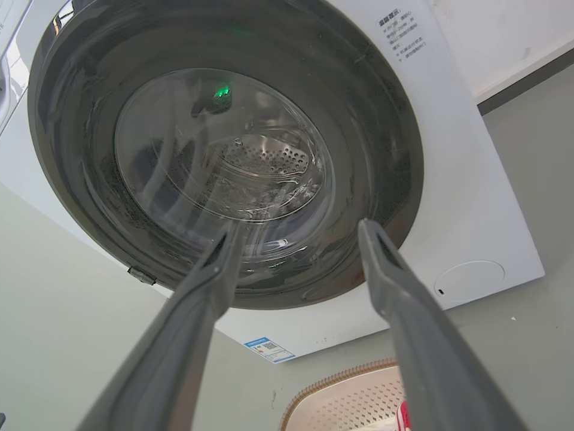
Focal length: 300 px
What's the range from the camera to the spot at pixel x=311, y=233?
[A] 462 mm
[B] 211 mm
[C] 1014 mm
[A] 462 mm
what depth is the spot at pixel x=353, y=164 at
[A] 357 mm
[B] 632 mm
[C] 1116 mm
[A] 357 mm
If I'm looking through this camera, how far away is the spot at pixel x=77, y=181?
[A] 421 mm
[B] 262 mm
[A] 421 mm
So how far away from us is the spot at pixel x=449, y=104 in this picture?
[A] 324 mm
[B] 523 mm
[A] 324 mm
From where this photo was taken, how far away is the spot at pixel x=151, y=142?
[A] 267 mm
[B] 426 mm
[C] 168 mm
[D] 677 mm
[B] 426 mm
Please report the distance between the lens and the spot at pixel x=231, y=130.
[A] 2120 mm
[B] 1233 mm
[C] 418 mm
[D] 718 mm
[C] 418 mm
I'd like the distance from the camera to the spot at pixel x=102, y=112.
[A] 671 mm
[B] 108 mm
[C] 198 mm
[D] 365 mm
[D] 365 mm
